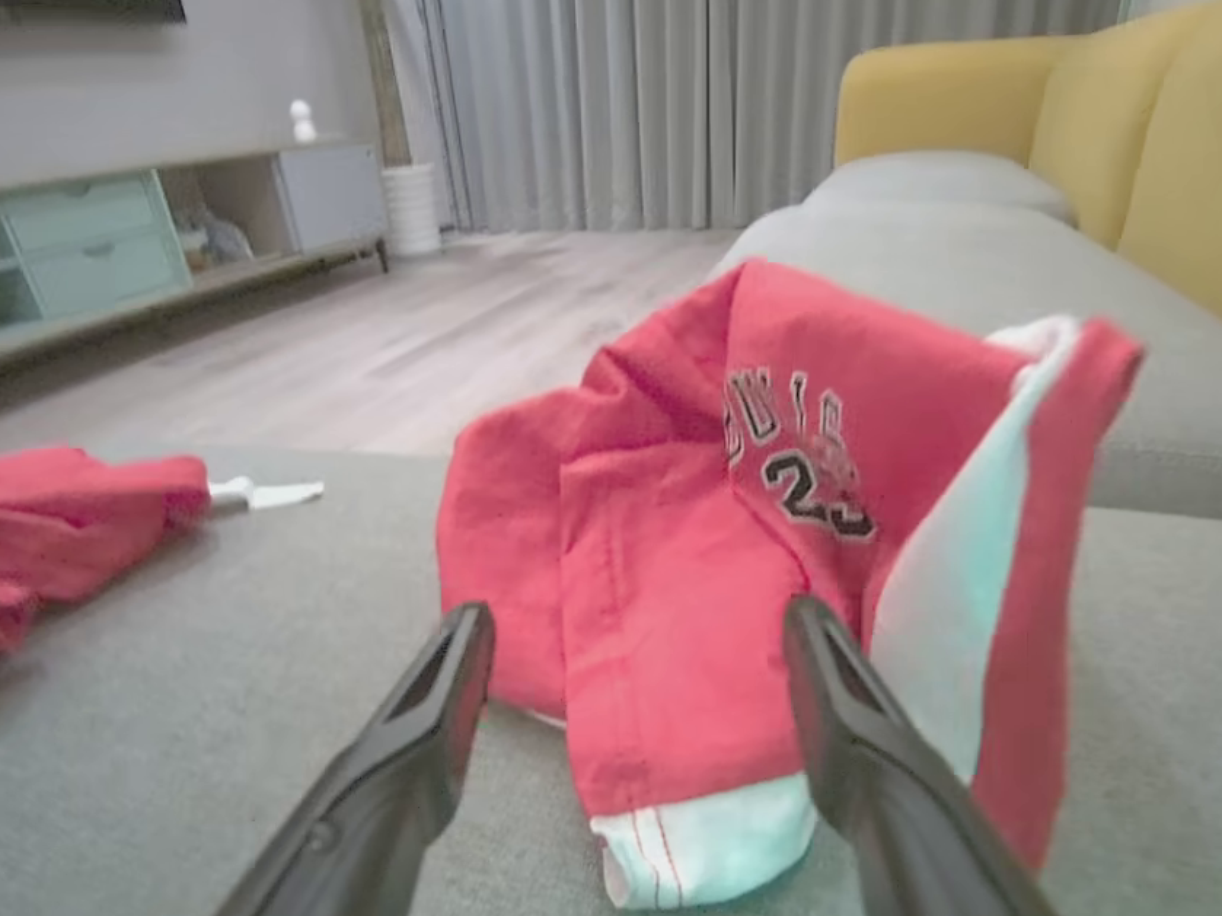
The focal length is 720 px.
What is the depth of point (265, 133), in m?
2.574
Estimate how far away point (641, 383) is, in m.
0.246
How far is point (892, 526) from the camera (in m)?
0.185
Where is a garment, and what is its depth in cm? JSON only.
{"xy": [798, 443], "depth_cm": 20.3}
